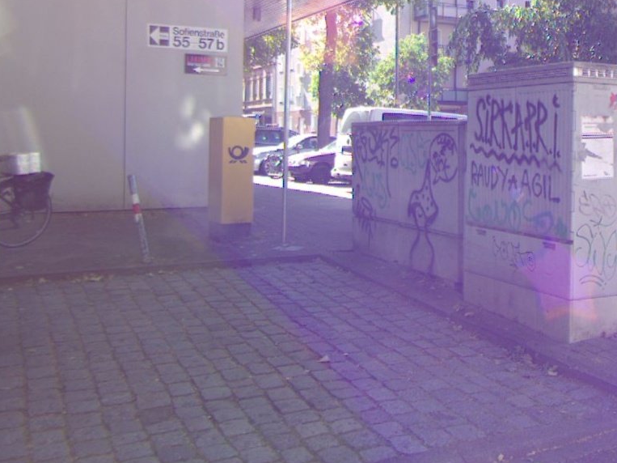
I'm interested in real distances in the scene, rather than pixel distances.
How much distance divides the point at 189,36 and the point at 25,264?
5.02 metres

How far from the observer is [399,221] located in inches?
312

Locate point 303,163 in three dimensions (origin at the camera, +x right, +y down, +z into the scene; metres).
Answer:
(-0.07, -1.81, 22.60)

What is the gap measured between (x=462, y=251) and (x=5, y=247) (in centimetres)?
486

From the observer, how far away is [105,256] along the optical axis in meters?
8.46

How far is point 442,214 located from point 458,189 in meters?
0.39

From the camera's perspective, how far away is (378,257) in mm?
8263

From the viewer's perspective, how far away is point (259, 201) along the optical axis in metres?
13.3

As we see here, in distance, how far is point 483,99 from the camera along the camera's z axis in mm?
6132

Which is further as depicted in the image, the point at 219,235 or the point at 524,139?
the point at 219,235

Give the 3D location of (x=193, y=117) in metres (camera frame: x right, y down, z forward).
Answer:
(-1.62, -1.60, 12.10)

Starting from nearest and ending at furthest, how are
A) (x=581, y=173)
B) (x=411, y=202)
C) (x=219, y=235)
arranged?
(x=581, y=173) → (x=411, y=202) → (x=219, y=235)

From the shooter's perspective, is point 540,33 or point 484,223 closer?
point 484,223

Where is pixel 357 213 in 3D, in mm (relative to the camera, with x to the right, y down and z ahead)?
(564, -192, 8976)

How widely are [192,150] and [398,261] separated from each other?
5.17m

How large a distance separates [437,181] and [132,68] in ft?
20.2

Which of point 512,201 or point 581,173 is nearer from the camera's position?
point 581,173

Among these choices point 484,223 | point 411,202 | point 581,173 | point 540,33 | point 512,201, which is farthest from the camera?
point 540,33

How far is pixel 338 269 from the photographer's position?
8.10 metres

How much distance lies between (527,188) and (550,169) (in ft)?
1.03

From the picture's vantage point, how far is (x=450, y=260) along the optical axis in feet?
23.2

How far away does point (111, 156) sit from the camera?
1181 cm

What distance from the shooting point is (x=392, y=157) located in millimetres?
7880
